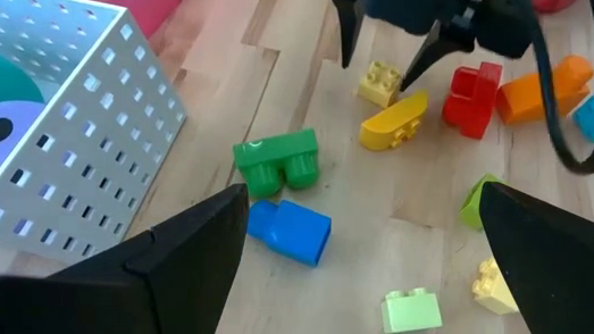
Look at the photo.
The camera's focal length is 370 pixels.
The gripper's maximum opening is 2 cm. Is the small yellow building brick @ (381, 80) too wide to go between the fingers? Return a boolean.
True
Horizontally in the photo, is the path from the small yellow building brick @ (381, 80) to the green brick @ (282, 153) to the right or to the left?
Left
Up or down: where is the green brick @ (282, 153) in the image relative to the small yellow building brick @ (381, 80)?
Down
